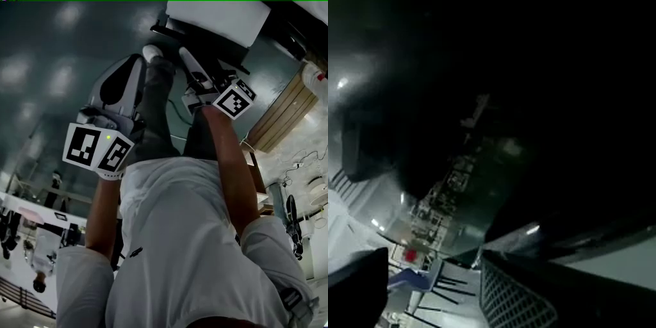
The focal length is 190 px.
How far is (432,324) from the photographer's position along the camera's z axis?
181.7cm

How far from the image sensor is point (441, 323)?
198.9 cm

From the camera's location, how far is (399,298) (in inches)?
62.24

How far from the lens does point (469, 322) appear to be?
1.504 metres

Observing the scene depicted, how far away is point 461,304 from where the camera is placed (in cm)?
178.0

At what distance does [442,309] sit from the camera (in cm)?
215.2

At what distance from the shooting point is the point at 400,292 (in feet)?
5.147

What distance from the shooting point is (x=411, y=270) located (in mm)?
1712
